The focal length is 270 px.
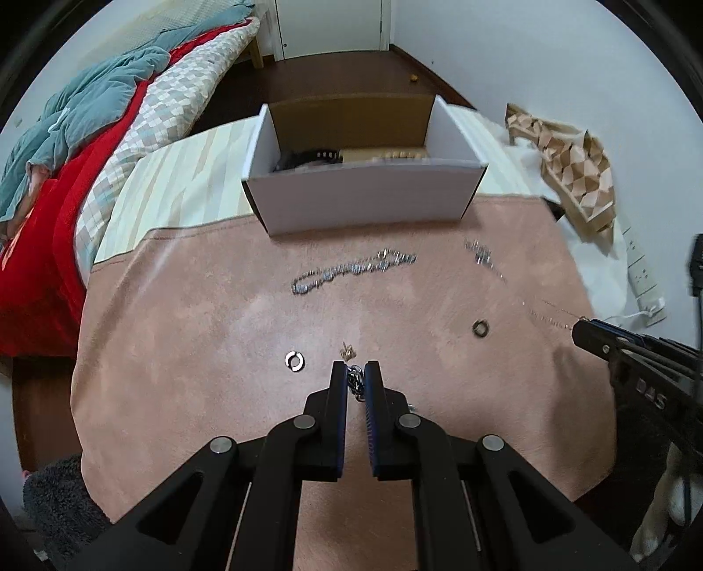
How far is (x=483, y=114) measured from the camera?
0.950m

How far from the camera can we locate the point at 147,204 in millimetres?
258

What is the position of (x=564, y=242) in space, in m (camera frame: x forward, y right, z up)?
(0.232, 0.239, 0.063)

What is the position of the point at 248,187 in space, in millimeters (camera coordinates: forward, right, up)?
(172, -75, 80)

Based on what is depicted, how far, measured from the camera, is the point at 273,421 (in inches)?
6.74

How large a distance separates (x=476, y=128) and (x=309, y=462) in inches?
16.92

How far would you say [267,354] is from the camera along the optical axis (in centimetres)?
19.0

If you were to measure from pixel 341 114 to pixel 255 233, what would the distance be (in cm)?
15.2

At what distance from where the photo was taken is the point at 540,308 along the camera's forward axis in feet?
0.664

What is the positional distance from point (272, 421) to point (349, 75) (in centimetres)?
184.9

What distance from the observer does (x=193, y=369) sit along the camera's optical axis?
0.184m

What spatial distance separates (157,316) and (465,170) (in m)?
0.289

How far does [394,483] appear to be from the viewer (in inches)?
6.05

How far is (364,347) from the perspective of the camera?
0.632 ft

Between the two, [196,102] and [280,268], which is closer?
[280,268]

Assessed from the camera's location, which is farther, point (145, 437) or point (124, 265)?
point (124, 265)

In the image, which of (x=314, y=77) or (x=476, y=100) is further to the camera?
(x=314, y=77)
